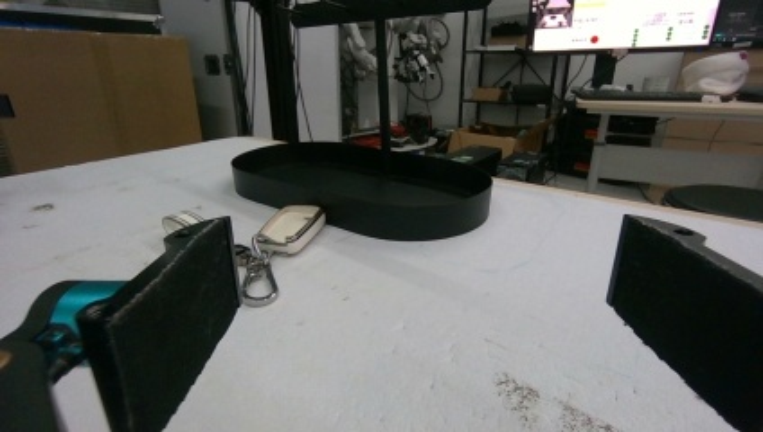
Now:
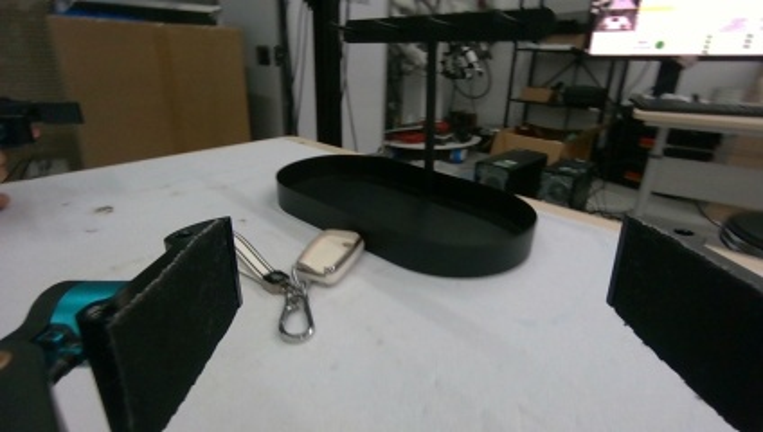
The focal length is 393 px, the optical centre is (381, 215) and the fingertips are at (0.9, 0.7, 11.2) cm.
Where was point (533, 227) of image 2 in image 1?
[489, 191]
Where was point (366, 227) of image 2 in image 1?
[327, 200]
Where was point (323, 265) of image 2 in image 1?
[284, 235]
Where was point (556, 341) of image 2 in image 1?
[518, 283]
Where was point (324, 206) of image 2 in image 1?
[283, 184]
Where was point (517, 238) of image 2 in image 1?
[473, 198]
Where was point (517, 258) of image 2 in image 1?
[476, 221]
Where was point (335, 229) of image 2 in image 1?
[295, 205]
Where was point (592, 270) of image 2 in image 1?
[548, 225]
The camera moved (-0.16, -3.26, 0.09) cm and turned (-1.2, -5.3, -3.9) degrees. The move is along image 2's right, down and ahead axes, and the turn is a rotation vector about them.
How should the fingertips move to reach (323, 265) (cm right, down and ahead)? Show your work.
Same point in image 1: (284, 235)
Lens distortion: small
Corrected for the turn = (284, 235) rotated by (1.2, 5.3, 3.9) degrees = (321, 221)
Shift in y = 221 - 265 = -44 px
Pixels from centre = 221 - 215 = 6 px
Depth = (focal length * move down - pixels from centre * move ahead) / shift = (393 * (-3.26) - 6 * 0.09) / (-44) = (-1281.18 - 0.54) / (-44) = -1281.72 / (-44) = 29.1 cm
Right of the camera = (x - centre x) * depth / focal length = (323 - 381) * 29.1 / 393 = -4.3 cm
Down from the camera = (y - centre y) * depth / focal length = (265 - 215) * 29.1 / 393 = 3.7 cm
Offset = (right, down, depth) - fingertips = (-4.3, 3.7, 29.1) - (0.9, 0.7, 11.2) = (-5.2, 3.0, 17.9) cm
If I closed now, would that point be between the fingertips? no
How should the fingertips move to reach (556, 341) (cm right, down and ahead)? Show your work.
Same point in image 1: (518, 283)
Lens distortion: small
Corrected for the turn = (518, 283) rotated by (1.2, 5.3, 3.9) degrees = (555, 288)
Shift in y = 288 - 341 = -53 px
Pixels from centre = 288 - 215 = 73 px
Depth = (focal length * move down - pixels from centre * move ahead) / shift = (393 * (-3.26) - 73 * 0.09) / (-53) = (-1281.18 - 6.57) / (-53) = -1287.75 / (-53) = 24.3 cm
Right of the camera ≈ 11.0 cm
Down from the camera ≈ 7.8 cm
Offset = (right, down, depth) - fingertips = (11.0, 7.8, 24.3) - (0.9, 0.7, 11.2) = (10.1, 7.1, 13.1) cm
If I closed now, would that point be between the fingertips? no
